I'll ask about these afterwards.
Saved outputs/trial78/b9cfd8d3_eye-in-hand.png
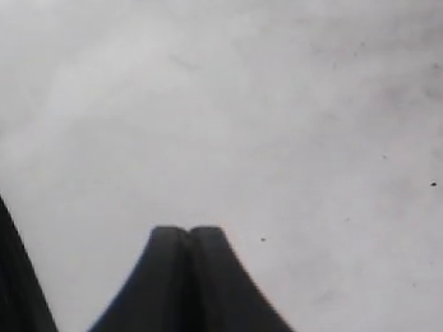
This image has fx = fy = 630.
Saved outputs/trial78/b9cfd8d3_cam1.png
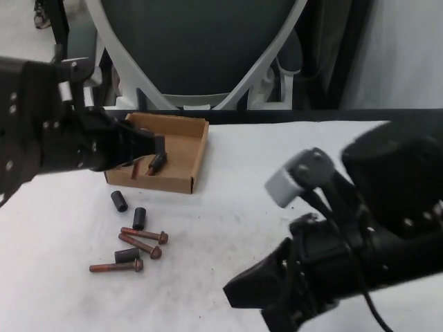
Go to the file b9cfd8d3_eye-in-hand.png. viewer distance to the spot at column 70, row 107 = 37 centimeters
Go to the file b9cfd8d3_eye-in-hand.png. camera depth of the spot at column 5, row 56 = 40 centimeters
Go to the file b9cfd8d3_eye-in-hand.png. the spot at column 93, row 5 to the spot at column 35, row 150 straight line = 10 centimeters
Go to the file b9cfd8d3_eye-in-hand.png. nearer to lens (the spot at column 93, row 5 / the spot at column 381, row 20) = The spot at column 381, row 20
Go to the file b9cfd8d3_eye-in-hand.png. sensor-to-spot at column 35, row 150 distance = 37 centimeters
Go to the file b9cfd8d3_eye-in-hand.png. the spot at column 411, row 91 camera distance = 29 centimeters
